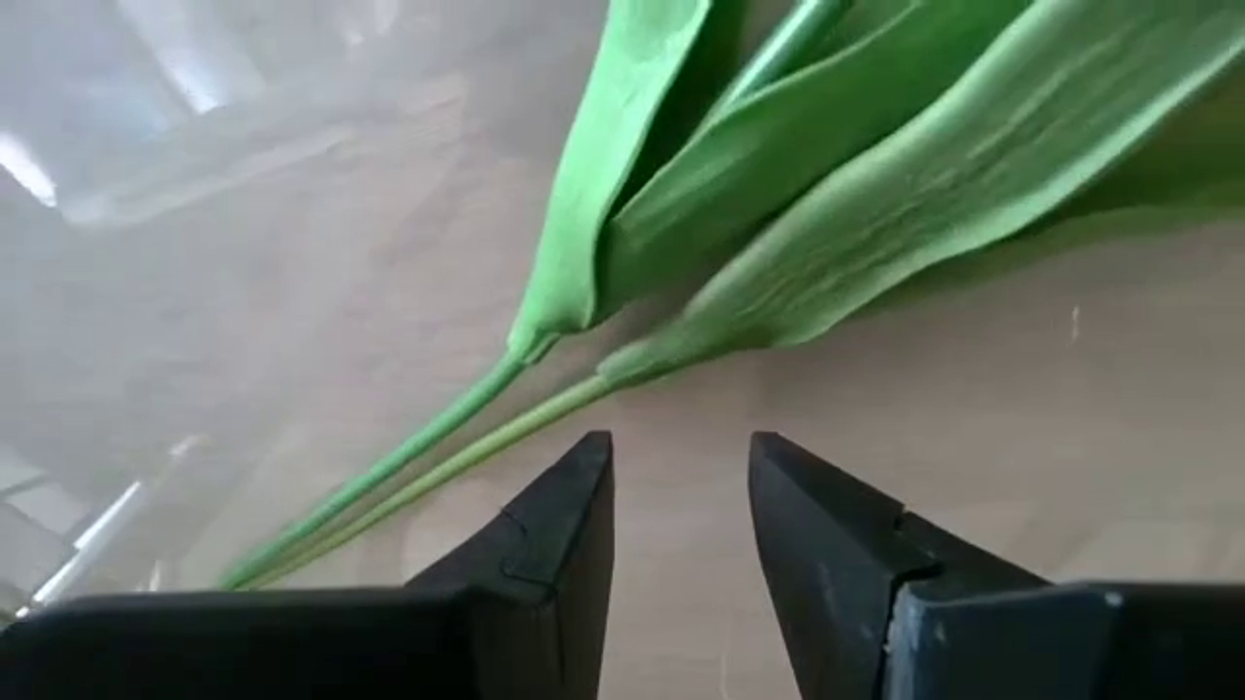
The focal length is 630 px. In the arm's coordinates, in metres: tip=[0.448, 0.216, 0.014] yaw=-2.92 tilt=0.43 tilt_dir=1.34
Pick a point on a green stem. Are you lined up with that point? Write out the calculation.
Green stem: pixel (594, 387)
Going straight down, the gripper lands at: (705, 397)
Offset right in the image ≈ -0.022 m
Offset up in the image ≈ 0.000 m
Image right, in the arm's axes = (cos(yaw), sin(yaw)) = (cos(-2.92), sin(-2.92)) = (-0.976, -0.220)
Image up, in the arm's axes = (-sin(yaw), cos(yaw)) = (0.220, -0.976)
Move = offset right × image right + offset up × image up = -0.022 × (-0.976, -0.220) + 0.000 × (0.220, -0.976) = (0.021, 0.005) m
Goal = tip + move = (0.448, 0.216) + (0.021, 0.005) = (0.469, 0.221) m
Length of the move = √(0.021² + 0.005²) = 0.022 m
Lined up (within 0.02 m)? 0.022 ≥ 0.02, so no
